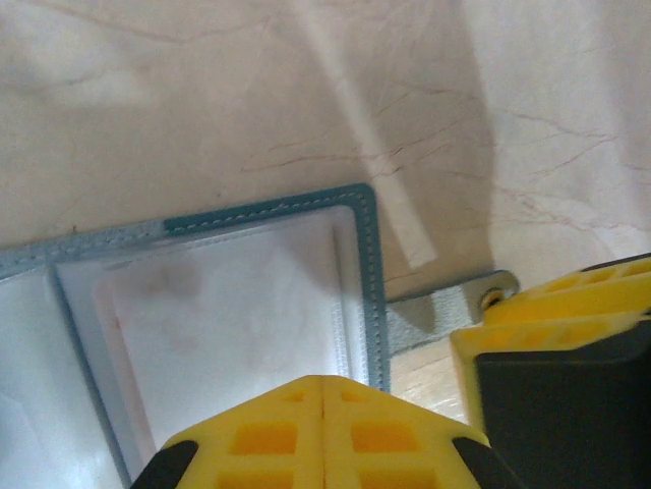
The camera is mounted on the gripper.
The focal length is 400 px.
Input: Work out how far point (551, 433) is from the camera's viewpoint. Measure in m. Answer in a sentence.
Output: Looking through the camera, point (551, 433) is about 0.085 metres away.
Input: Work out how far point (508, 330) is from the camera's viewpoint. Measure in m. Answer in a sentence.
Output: Looking through the camera, point (508, 330) is about 0.113 metres away.
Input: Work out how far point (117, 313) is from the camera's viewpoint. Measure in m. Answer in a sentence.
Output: Looking through the camera, point (117, 313) is about 0.093 metres away.
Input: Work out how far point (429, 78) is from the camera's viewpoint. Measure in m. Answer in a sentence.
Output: Looking through the camera, point (429, 78) is about 0.117 metres away.
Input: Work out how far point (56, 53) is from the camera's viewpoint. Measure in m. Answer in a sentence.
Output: Looking through the camera, point (56, 53) is about 0.081 metres away.
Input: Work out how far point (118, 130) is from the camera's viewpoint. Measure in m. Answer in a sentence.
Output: Looking through the camera, point (118, 130) is about 0.089 metres away.
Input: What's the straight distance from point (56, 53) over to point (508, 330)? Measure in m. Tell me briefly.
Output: Straight-line distance, point (56, 53) to point (508, 330): 0.129 metres.
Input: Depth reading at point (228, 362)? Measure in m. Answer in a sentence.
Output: Looking through the camera, point (228, 362) is about 0.106 metres away.
